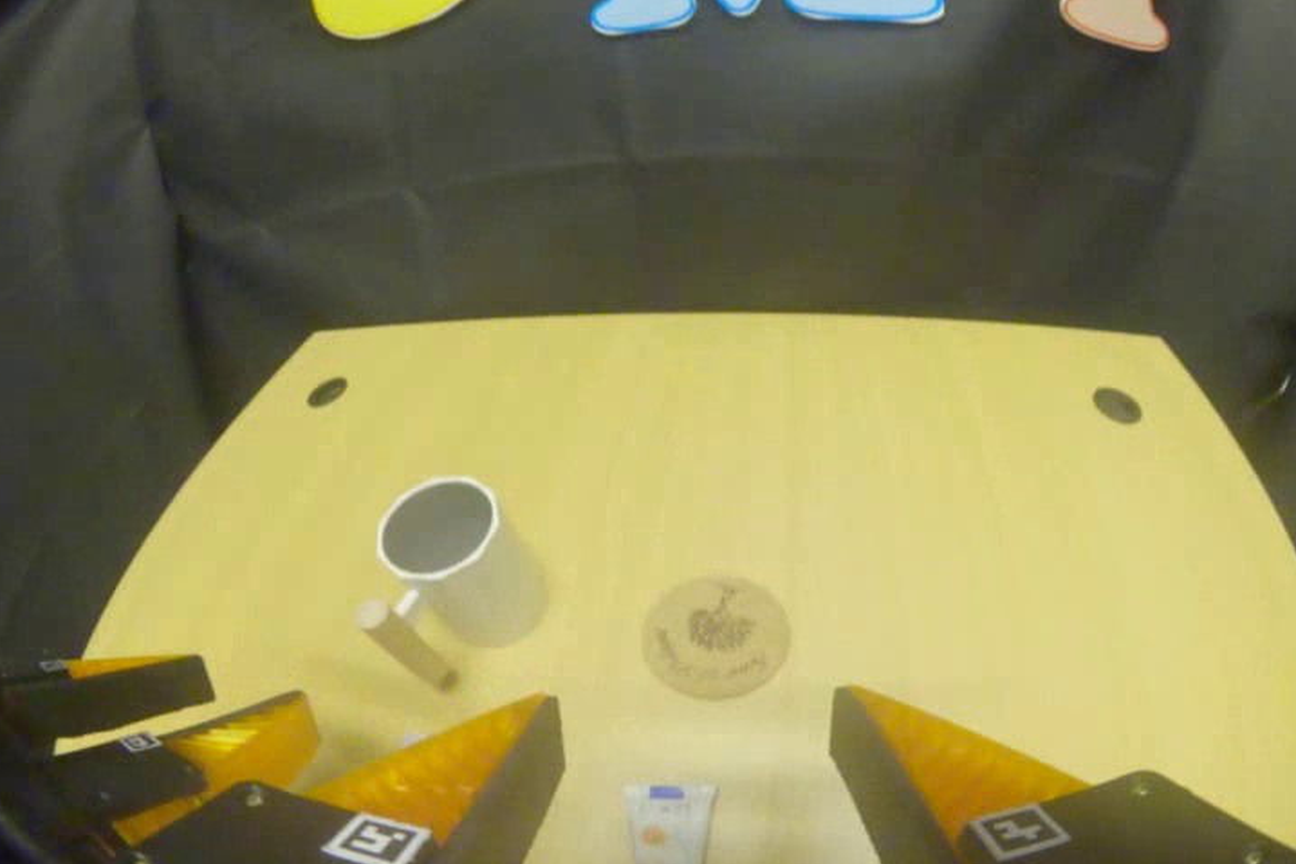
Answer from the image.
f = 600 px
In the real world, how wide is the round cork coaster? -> 0.082 metres
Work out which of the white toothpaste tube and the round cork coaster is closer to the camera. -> The white toothpaste tube
